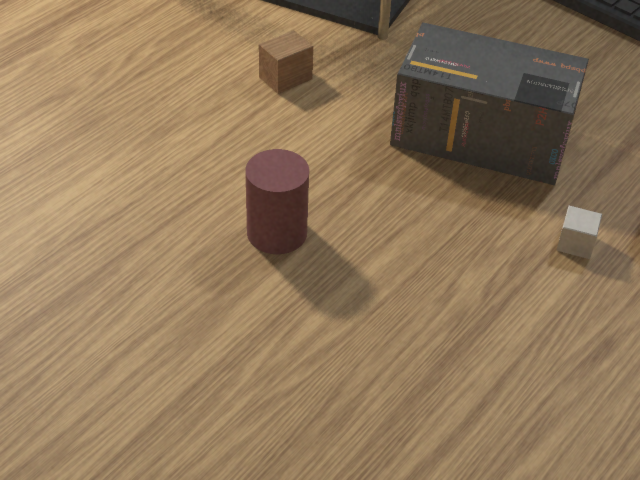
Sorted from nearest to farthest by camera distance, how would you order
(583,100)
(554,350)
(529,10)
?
(554,350) → (583,100) → (529,10)

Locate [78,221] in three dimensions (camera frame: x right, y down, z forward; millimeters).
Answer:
(-171, -13, 752)

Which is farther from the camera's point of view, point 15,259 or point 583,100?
point 583,100

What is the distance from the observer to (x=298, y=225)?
2.376 feet

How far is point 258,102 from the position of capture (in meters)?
0.852

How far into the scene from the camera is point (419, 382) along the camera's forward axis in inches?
26.13

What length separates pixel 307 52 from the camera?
85.1cm

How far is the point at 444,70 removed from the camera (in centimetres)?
77.5

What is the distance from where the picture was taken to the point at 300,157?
0.718 metres

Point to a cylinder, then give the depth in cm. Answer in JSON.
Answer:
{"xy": [277, 201], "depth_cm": 70.0}

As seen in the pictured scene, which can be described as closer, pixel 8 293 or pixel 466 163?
pixel 8 293

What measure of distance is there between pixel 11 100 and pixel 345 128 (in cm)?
26.6

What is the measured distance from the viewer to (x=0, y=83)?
0.858m

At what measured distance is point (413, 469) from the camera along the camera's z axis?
2.033 feet

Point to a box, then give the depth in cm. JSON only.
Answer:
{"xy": [487, 102], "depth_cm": 76.2}

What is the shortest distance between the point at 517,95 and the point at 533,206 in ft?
0.271

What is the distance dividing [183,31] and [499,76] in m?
0.293

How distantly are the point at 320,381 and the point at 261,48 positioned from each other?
309mm

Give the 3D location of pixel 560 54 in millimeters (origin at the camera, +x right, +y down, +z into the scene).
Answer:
(179, -138, 794)
